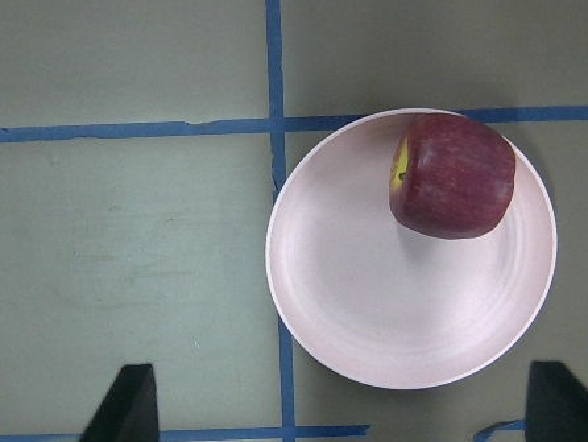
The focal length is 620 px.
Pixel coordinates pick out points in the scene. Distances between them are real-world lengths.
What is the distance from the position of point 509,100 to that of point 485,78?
2.3 centimetres

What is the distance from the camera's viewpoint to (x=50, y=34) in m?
0.41

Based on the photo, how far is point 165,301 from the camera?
0.46 meters

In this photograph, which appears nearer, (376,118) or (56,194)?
(376,118)

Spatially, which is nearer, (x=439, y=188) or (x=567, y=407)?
(x=567, y=407)

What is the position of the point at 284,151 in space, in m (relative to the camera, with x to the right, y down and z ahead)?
(-0.007, -0.049, 0.431)

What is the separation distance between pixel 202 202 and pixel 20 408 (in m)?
0.22

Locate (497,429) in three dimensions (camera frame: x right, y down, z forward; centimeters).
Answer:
(15.9, 16.3, 47.9)

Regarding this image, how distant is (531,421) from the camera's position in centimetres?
14.2

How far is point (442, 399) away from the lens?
1.554ft

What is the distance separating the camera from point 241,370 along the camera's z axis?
46.9 cm

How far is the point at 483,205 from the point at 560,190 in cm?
11.1

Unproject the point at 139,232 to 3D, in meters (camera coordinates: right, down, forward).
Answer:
(-0.112, 0.009, 0.445)

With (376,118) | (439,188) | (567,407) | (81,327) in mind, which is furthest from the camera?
(81,327)

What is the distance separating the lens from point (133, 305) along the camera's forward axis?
0.46 metres

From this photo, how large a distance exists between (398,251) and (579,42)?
185mm

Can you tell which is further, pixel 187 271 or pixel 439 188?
pixel 187 271

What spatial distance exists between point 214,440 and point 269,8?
0.32 m

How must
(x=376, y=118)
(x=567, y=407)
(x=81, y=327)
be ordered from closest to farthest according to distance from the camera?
(x=567, y=407) < (x=376, y=118) < (x=81, y=327)

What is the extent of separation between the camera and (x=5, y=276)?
453 mm

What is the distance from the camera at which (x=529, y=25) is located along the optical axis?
1.347 ft

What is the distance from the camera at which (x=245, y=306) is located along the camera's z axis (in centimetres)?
45.8

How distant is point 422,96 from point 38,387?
0.36 meters
